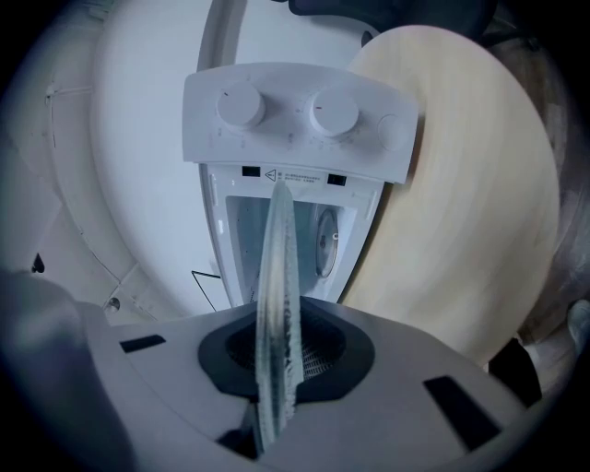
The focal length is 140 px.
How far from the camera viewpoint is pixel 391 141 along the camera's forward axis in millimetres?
104

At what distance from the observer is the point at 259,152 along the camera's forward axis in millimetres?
114

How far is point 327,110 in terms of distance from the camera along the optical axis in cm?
8.3

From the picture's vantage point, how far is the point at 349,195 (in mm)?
170

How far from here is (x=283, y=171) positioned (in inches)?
6.05

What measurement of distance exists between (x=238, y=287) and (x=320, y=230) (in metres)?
0.257

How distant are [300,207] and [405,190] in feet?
1.105

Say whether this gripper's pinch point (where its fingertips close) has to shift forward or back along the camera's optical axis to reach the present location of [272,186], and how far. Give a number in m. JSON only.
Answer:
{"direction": "forward", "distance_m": 0.056}

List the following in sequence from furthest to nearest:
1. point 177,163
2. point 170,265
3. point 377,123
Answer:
point 170,265
point 177,163
point 377,123

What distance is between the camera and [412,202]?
0.132 metres

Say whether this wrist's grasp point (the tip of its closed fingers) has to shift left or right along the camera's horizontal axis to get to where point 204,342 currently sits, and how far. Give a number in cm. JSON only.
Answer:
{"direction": "left", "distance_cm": 3.5}

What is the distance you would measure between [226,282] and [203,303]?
2260mm

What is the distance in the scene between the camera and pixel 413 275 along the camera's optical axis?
123 mm

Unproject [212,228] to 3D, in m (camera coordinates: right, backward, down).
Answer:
(-0.124, -0.189, -0.007)

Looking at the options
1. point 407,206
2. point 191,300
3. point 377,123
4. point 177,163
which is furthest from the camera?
point 191,300

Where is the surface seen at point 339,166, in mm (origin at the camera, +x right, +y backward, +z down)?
(42, -121, -63)

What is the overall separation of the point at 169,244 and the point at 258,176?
1.555 meters

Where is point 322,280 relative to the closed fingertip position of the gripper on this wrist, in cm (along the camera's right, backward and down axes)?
(7.4, -23.1, 6.8)

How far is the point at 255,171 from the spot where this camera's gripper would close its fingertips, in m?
0.140

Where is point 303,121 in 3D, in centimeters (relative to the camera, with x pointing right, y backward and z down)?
(0.7, -10.0, -9.5)

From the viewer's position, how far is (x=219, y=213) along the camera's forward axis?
0.179 m

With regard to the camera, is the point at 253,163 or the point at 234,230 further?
the point at 234,230

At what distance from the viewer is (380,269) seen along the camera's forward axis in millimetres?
186

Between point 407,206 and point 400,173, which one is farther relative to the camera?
point 407,206

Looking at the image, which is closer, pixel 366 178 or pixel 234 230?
pixel 366 178

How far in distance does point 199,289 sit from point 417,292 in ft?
6.861

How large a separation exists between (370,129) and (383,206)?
121 millimetres
